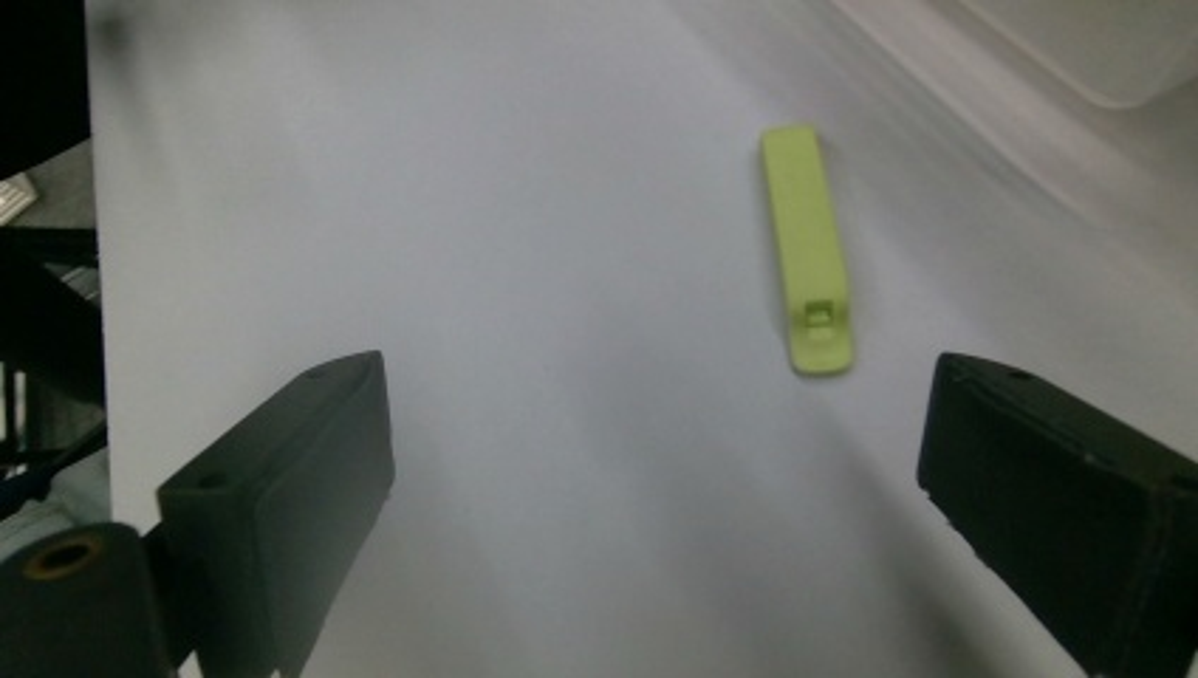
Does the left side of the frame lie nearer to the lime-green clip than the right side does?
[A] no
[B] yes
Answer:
[A]
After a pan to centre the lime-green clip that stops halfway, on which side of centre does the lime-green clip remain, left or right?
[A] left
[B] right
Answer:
[B]
